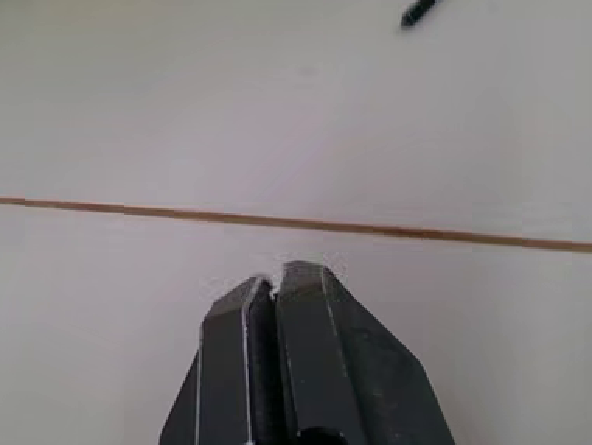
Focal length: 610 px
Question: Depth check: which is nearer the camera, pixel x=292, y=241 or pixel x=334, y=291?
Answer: pixel x=334, y=291

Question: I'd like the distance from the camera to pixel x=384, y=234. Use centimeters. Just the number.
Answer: 15.7

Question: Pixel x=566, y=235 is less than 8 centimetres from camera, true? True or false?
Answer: false

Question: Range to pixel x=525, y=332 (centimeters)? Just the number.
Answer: 13.1

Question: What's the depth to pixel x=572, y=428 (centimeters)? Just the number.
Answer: 11.8

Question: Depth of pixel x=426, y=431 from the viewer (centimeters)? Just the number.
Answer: 6.3

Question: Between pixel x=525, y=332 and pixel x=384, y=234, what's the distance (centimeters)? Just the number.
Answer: 4.1

